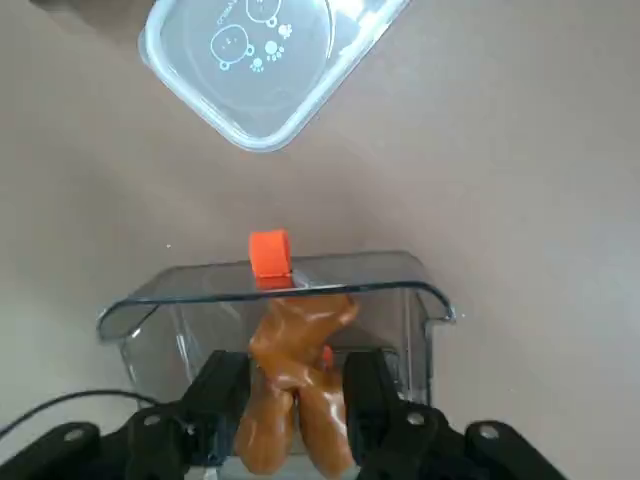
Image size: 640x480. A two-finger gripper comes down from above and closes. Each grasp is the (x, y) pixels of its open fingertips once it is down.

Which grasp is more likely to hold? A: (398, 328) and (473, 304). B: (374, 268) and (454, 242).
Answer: A

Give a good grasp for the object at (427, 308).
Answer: [[404, 317], [458, 288]]

